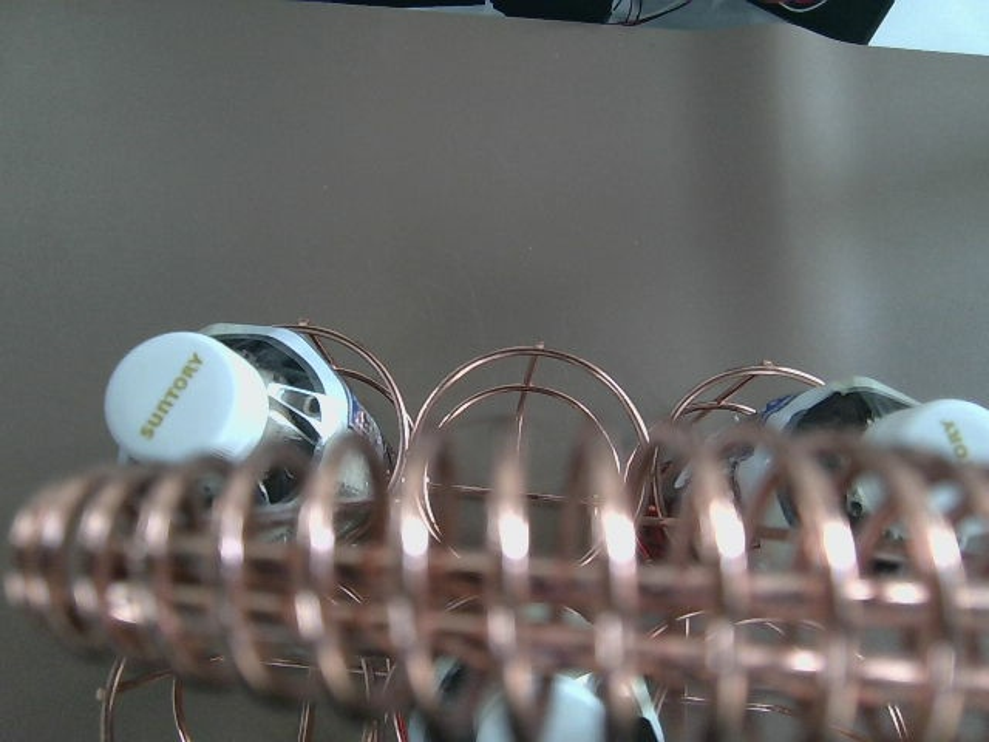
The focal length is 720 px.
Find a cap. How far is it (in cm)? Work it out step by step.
Position in the image: (183, 401)
Endpoints: (186, 333), (186, 458)
Size in pixels = 458 - 333 = 125 px
Actual size ≈ 2.8 cm
Distance = focal length · actual size / size in pixels = 720 · 2.8 / 125 = 16.1 cm
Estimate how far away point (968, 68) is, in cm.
44.7
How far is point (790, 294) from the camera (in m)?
0.40
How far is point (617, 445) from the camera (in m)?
0.37
